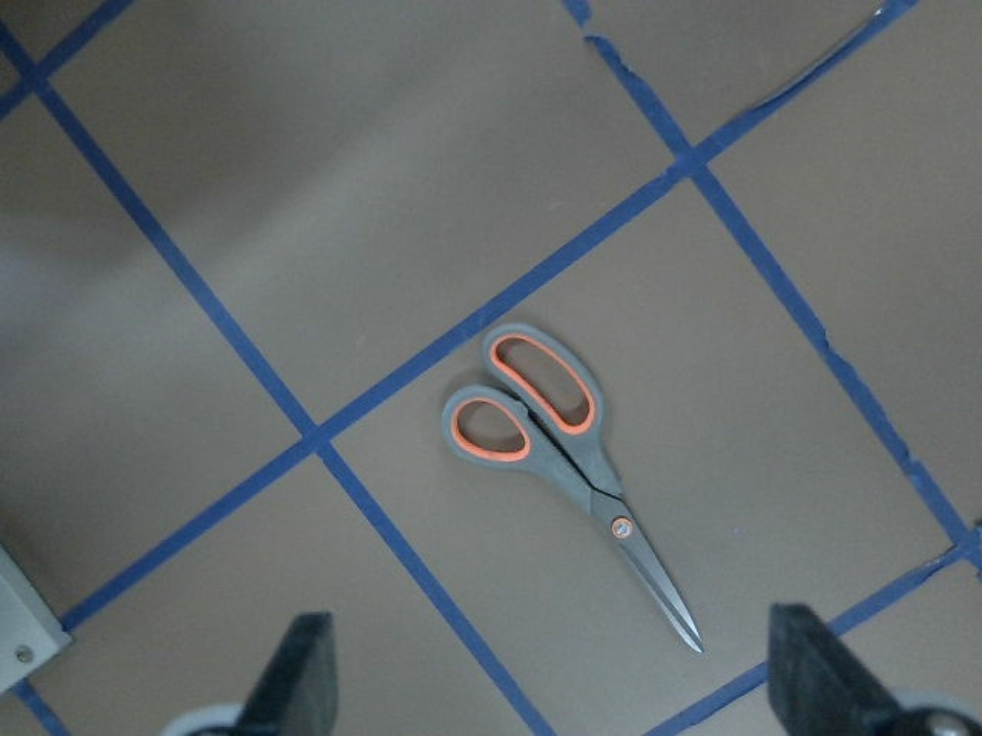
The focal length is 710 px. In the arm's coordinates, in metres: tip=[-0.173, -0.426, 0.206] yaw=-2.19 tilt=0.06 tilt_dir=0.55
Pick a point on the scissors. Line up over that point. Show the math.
Scissors: pixel (553, 445)
Where the gripper would land: (545, 452)
Offset right in the image ≈ 0.004 m
Offset up in the image ≈ 0.003 m
Image right, in the arm's axes = (cos(yaw), sin(yaw)) = (cos(-2.19), sin(-2.19)) = (-0.580, -0.814)
Image up, in the arm's axes = (-sin(yaw), cos(yaw)) = (0.814, -0.580)
Move = offset right × image right + offset up × image up = 0.004 × (-0.580, -0.814) + 0.003 × (0.814, -0.580) = (0.000, -0.005) m
Target = tip + move = (-0.173, -0.426) + (0.000, -0.005) = (-0.173, -0.431) m
Distance to move = √(0.000² + (-0.005)²) = 0.005 m
Lined up before moving (within 0.02 m)? 0.005 < 0.02, so yes
